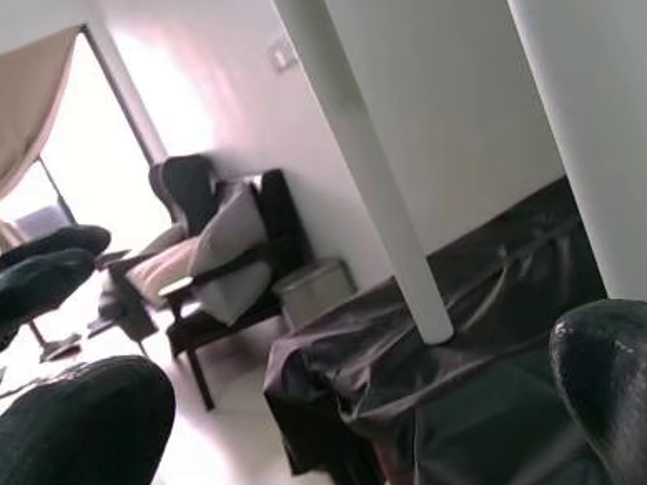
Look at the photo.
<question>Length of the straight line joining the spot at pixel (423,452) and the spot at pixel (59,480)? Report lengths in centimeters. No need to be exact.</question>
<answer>About 36 centimeters, straight-line.</answer>
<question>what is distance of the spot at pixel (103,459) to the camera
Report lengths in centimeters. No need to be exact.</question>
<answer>About 7 centimeters from the camera.</answer>
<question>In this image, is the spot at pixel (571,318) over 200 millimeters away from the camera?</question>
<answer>No.</answer>
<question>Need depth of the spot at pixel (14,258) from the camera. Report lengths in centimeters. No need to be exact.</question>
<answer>Roughly 39 centimeters from the viewpoint.</answer>
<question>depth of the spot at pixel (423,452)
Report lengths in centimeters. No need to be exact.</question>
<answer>Looks like 40 centimeters.</answer>
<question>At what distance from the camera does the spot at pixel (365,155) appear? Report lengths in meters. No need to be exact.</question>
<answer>It's 0.49 meters away.</answer>
